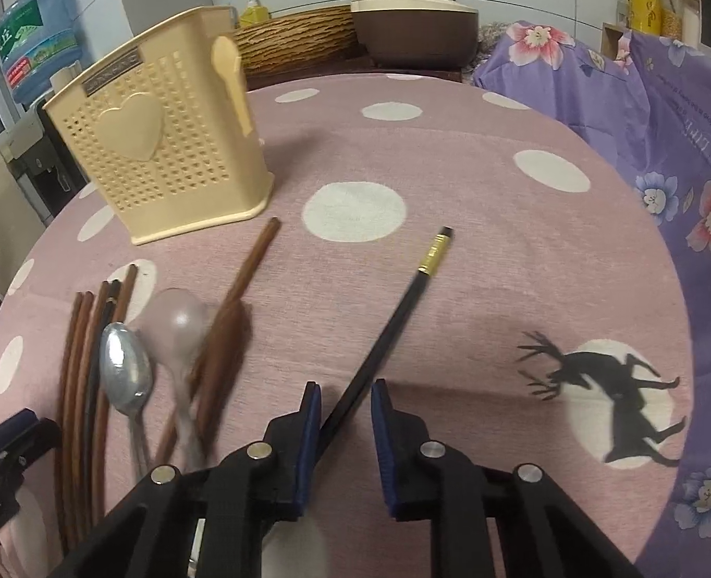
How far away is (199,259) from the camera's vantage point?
20.0 cm

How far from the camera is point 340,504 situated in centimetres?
10.0

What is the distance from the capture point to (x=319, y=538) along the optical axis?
92 mm

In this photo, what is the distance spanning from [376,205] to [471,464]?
0.570 feet

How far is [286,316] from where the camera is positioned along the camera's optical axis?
6.29 inches

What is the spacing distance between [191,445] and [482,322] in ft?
0.468

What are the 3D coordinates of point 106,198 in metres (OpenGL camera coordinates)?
(-0.197, 0.076, -0.191)

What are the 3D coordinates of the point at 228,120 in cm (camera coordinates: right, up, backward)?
(-7.7, 10.5, -16.7)

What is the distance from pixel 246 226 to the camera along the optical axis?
0.707 feet

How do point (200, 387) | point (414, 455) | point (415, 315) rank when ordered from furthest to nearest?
point (415, 315), point (200, 387), point (414, 455)

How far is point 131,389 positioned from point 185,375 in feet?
0.133

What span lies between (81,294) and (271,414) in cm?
21.3

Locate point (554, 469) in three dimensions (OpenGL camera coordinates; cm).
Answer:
(8.1, -7.0, -9.4)

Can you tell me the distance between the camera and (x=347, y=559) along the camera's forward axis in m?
0.085

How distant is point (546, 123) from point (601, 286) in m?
0.259

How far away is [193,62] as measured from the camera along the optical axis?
0.127 metres

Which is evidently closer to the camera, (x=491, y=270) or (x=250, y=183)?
(x=491, y=270)

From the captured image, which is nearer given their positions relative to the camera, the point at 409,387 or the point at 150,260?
the point at 409,387

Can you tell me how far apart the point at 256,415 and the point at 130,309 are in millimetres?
131

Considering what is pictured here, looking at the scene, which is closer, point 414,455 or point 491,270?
point 414,455

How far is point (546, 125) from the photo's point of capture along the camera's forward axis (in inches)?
11.41

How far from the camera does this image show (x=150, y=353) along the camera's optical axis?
154 millimetres

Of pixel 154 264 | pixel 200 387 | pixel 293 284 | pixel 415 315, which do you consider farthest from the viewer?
pixel 154 264
